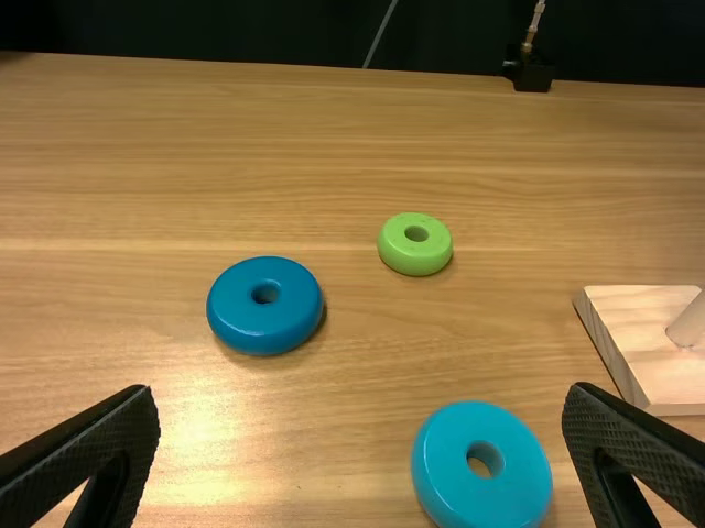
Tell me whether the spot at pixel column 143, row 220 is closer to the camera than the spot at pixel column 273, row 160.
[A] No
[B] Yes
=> B
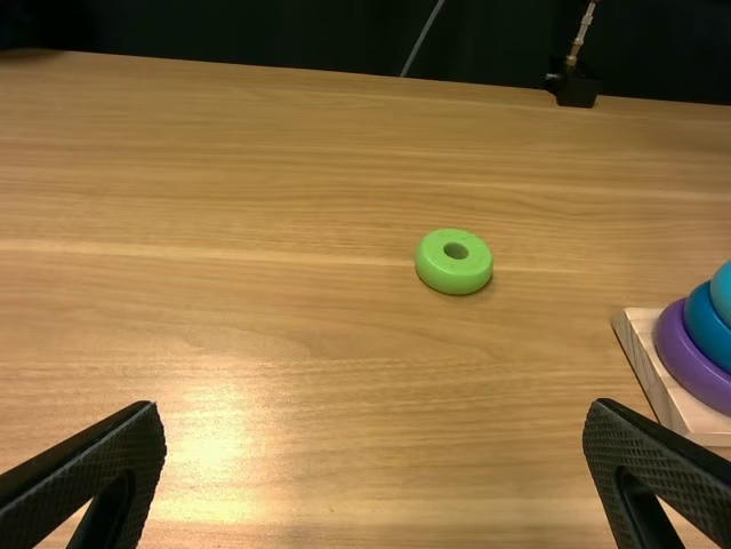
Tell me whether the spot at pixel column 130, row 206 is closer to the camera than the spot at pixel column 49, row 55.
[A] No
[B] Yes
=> B
